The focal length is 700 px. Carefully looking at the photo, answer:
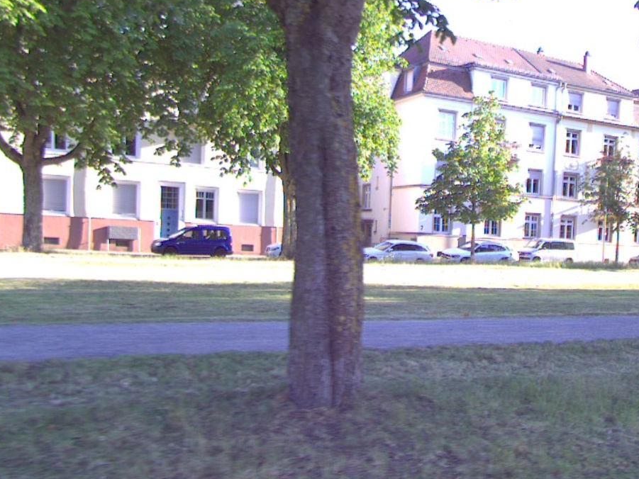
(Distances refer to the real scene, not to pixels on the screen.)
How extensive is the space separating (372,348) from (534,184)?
160ft

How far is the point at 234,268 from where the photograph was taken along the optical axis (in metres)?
21.6

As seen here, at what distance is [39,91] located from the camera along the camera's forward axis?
77.9 ft

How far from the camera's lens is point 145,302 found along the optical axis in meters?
11.1

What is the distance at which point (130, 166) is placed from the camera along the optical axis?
41.7m

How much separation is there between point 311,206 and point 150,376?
6.52 feet

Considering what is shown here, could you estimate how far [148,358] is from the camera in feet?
20.8

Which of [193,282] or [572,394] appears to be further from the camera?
[193,282]

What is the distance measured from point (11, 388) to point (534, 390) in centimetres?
414

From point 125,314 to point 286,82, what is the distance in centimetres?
495

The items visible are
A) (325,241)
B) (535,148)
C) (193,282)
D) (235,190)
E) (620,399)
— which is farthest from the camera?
(535,148)

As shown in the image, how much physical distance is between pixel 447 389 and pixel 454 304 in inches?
275

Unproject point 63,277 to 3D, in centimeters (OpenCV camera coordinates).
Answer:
(-544, 80, 1584)

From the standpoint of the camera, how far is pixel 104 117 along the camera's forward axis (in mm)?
25820

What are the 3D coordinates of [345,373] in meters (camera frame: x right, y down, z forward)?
(0.20, 0.96, 5.16)

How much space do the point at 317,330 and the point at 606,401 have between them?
2668 mm

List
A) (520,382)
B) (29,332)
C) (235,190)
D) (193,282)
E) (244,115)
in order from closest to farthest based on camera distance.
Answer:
(520,382), (29,332), (193,282), (244,115), (235,190)

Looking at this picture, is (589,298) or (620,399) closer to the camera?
(620,399)

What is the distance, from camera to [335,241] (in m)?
5.09

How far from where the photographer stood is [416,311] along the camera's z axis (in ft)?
34.7

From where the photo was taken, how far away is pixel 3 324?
802cm

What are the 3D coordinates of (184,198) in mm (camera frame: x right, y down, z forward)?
(-7861, -2301, 42888)

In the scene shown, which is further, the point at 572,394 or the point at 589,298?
the point at 589,298
